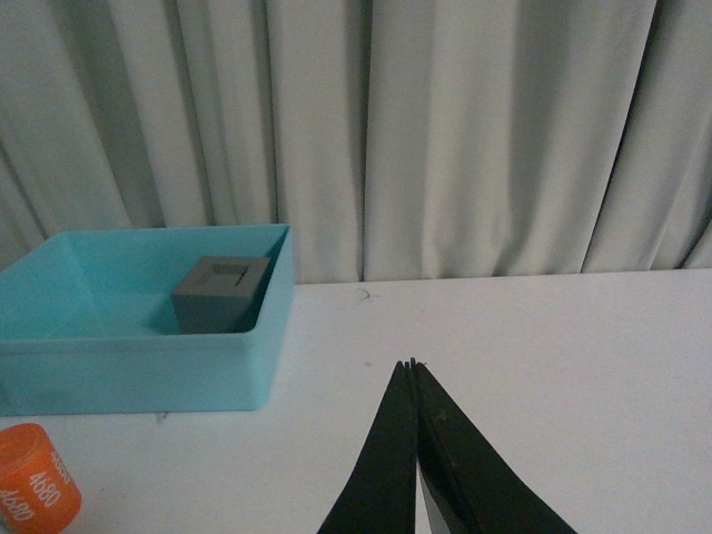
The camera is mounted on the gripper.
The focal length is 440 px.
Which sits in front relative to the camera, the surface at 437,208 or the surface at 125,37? surface at 125,37
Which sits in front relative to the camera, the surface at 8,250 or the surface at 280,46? surface at 280,46
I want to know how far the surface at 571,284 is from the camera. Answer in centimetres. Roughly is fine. 64
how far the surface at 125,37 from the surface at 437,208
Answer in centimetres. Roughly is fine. 40
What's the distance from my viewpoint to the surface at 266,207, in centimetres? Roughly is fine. 57
